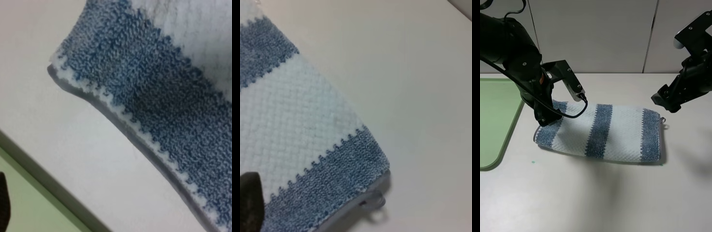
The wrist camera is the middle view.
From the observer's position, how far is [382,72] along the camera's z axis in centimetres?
33.7

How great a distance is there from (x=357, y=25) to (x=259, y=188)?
264 millimetres

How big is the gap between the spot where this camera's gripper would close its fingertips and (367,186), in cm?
14.9

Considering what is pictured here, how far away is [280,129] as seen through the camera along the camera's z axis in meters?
0.262

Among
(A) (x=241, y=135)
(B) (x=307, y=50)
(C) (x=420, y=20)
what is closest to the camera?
(A) (x=241, y=135)

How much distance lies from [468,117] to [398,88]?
92mm

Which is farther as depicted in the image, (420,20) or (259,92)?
(420,20)

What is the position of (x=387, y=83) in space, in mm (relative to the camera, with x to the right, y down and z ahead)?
(35, -37, 335)

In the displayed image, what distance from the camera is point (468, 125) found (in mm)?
345

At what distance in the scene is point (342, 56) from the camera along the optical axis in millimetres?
330

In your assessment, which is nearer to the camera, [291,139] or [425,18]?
[291,139]

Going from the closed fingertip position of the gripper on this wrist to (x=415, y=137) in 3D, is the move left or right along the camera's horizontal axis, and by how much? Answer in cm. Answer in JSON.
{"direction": "right", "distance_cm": 5.9}

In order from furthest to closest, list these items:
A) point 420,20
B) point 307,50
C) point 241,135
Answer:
point 420,20
point 307,50
point 241,135

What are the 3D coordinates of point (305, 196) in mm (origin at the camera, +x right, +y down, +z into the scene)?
(-43, 68, 253)

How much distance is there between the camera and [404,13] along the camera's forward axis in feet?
1.214

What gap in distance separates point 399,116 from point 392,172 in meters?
0.063

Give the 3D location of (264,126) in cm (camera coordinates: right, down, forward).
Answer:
(-8.0, 0.9, 26.0)

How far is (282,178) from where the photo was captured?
254 mm

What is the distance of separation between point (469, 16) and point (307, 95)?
260 mm

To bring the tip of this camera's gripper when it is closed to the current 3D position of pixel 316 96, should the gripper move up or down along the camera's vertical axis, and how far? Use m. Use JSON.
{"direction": "up", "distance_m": 0.048}

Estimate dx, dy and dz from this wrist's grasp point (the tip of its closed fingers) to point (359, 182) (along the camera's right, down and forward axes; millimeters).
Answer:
(-3, 29, 142)

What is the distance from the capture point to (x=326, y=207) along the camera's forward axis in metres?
0.251

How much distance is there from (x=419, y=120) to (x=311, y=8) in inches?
6.89

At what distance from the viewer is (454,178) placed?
0.320 metres

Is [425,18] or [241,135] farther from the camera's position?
[425,18]

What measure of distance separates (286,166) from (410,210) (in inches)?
5.22

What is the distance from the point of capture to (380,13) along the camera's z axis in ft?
1.182
